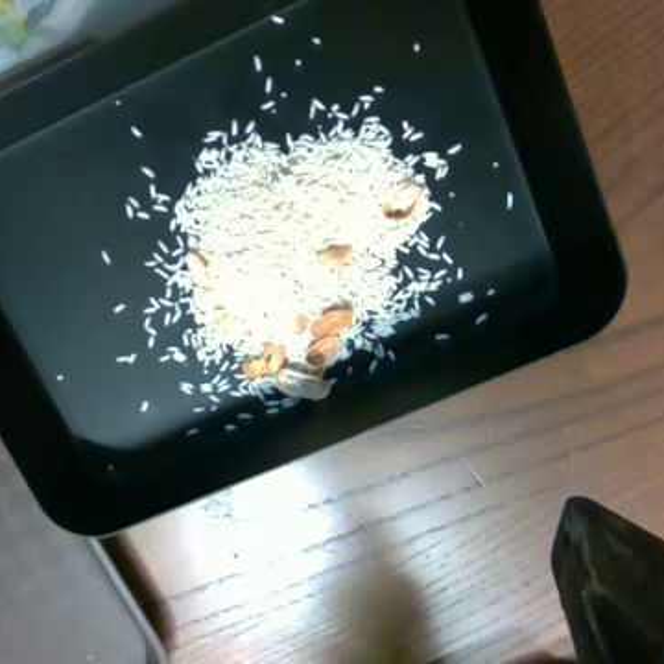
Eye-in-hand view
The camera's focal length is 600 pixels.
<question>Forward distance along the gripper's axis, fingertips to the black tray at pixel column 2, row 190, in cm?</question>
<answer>20.4 centimeters</answer>
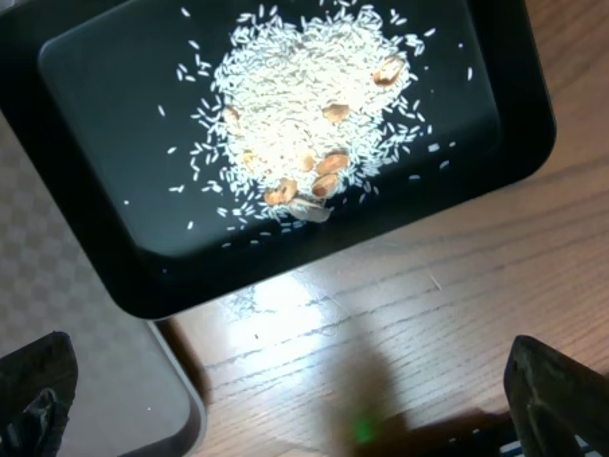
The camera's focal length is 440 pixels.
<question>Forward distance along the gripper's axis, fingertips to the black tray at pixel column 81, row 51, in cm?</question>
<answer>20.2 centimeters</answer>
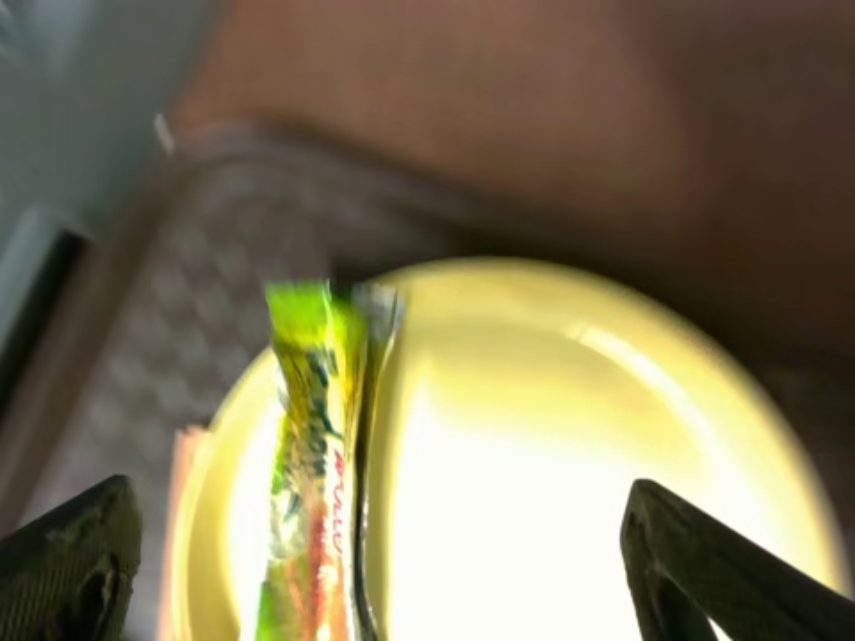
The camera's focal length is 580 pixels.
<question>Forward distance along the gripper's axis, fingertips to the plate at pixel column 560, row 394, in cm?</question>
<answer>8.8 centimeters</answer>
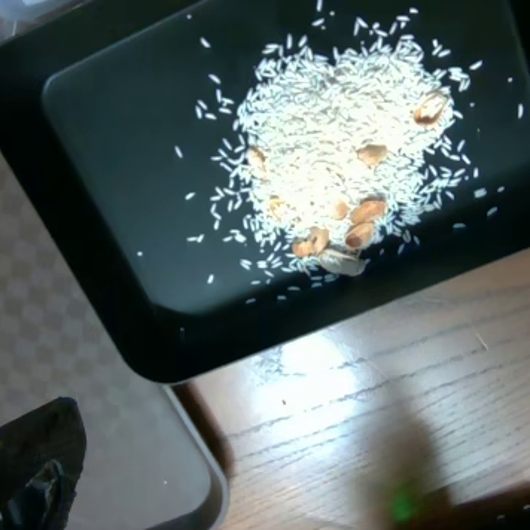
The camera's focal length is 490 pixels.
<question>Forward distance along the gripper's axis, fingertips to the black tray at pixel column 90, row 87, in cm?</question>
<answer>20.2 centimeters</answer>
